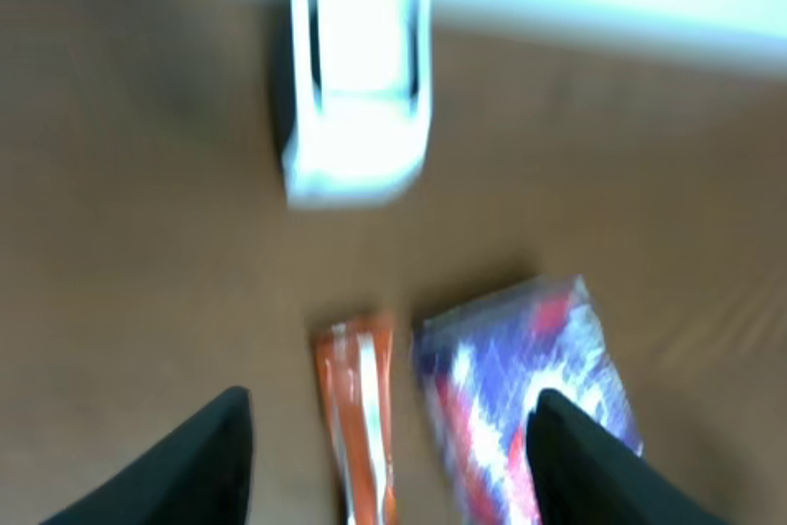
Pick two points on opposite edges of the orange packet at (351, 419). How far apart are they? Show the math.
True size ≈ 4.0 cm
Endpoints: (326, 419), (390, 419)
Size in the image = 390 − 326 = 64 px
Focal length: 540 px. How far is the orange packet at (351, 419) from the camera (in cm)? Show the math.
Distance = focal length × true size ÷ size in the image = 540 × 4.0 ÷ 64 = 33.8 cm
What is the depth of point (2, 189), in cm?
29.3
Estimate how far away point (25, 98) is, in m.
0.31
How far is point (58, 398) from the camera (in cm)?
27.9
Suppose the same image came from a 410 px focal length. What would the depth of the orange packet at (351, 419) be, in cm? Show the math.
Distance = focal length × true size ÷ size in the image = 410 × 4.0 ÷ 64 = 25.6 cm
